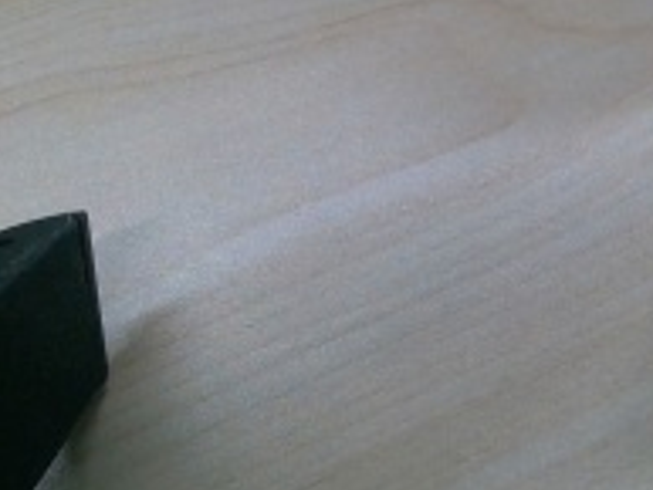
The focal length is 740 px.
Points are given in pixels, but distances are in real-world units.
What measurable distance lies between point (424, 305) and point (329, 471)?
2.5cm

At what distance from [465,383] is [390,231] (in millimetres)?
24

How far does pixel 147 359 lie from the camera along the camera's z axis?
0.10 meters

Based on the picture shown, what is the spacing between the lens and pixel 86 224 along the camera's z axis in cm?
8.7

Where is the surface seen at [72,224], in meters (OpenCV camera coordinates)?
(-0.028, -0.002, 0.084)

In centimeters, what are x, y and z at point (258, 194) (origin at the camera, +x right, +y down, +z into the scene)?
(-1.0, -0.8, 11.0)

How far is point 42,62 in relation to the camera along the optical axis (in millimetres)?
124

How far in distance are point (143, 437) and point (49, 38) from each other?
7.0 centimetres

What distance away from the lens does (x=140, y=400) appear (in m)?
0.10

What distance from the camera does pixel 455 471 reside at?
0.09m

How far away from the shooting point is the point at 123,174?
0.373ft

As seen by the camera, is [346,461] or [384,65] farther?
[384,65]

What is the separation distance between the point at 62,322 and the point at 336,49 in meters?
0.06

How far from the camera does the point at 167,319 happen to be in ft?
0.34

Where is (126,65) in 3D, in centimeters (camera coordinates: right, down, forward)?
(-3.2, -2.9, 12.2)

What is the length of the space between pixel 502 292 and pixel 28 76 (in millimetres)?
84

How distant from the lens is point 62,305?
0.266 feet

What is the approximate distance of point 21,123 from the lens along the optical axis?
0.12 meters

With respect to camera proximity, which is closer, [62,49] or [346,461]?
[346,461]

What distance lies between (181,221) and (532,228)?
5.1cm
